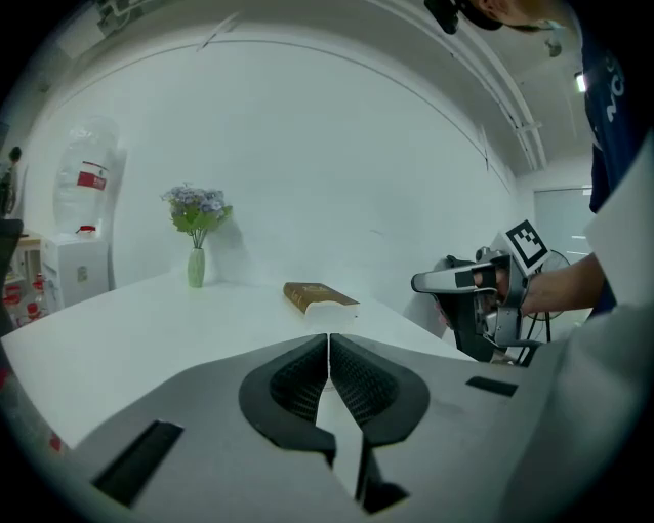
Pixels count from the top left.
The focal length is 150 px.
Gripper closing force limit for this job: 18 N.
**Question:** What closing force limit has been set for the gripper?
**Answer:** 18 N.

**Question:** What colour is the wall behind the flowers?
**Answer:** The wall is white.

**Question:** Report the depth value at the container near (x=330, y=315). [centimetres] No need to be exact.
**Answer:** 41cm

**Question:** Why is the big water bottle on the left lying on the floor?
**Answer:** It isn't on the floor; the big bottle is upside down on top of a white dispenser.

**Question:** What's the distance from my viewpoint to the spot at (x=301, y=117)? [centimetres] No need to be exact.
**Answer:** 54cm

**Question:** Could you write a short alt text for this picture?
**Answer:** A wide-angle view from a gripper facing a white table with a vase of flowers and a book, while a person holds another device at the right.

